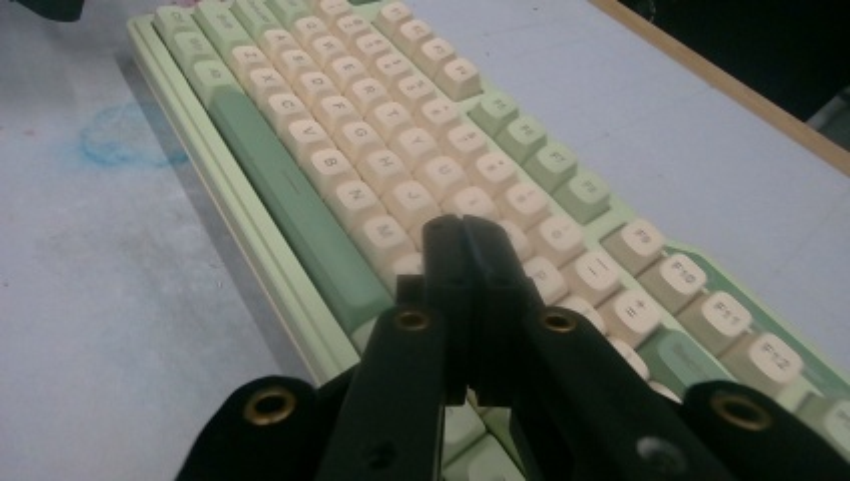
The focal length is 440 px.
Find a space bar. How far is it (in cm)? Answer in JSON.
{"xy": [351, 291], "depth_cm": 13.7}
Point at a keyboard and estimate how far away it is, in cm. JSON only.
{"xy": [351, 135], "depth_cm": 17.8}
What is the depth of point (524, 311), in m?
0.08
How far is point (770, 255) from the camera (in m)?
0.24
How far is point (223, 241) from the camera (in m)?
0.17
